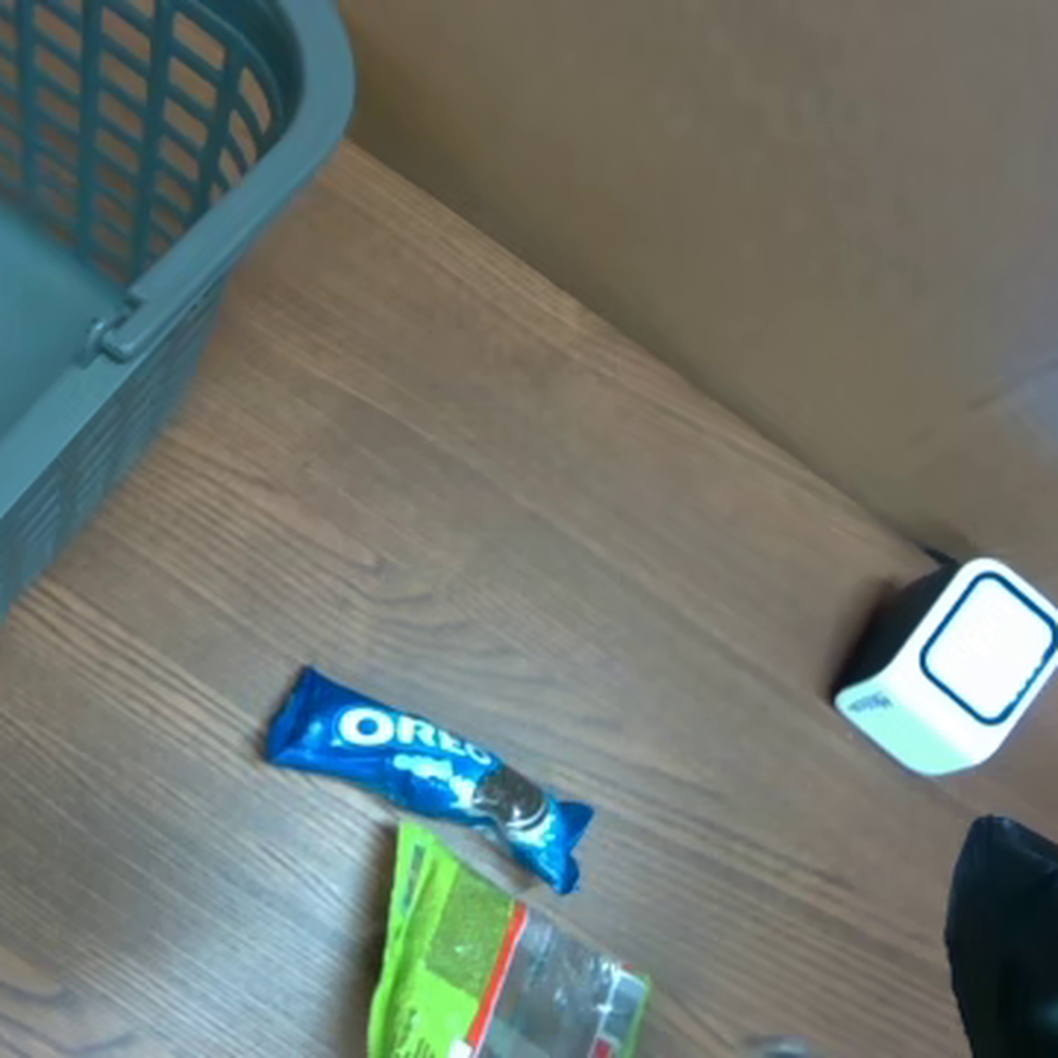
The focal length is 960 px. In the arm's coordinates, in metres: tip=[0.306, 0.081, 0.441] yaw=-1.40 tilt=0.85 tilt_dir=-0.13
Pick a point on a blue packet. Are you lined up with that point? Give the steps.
Blue packet: pixel (345, 736)
Spot straight below the gripper: (158, 871)
Offset right in the image ≈ 0.089 m
Offset up in the image ≈ 0.071 m
Image right, in the arm's axes = (cos(yaw), sin(yaw)) = (cos(-1.40), sin(-1.40)) = (0.170, -0.985)
Image up, in the arm's axes = (-sin(yaw), cos(yaw)) = (0.985, 0.170)
Move = offset right × image right + offset up × image up = 0.089 × (0.170, -0.985) + 0.071 × (0.985, 0.170) = (0.085, -0.076) m
Goal = tip + move = (0.306, 0.081) + (0.085, -0.076) = (0.391, 0.005) m
Length of the move = √(0.085² + (-0.076)²) = 0.114 m
Lined up (within 0.02 m)? 0.114 ≥ 0.02, so no
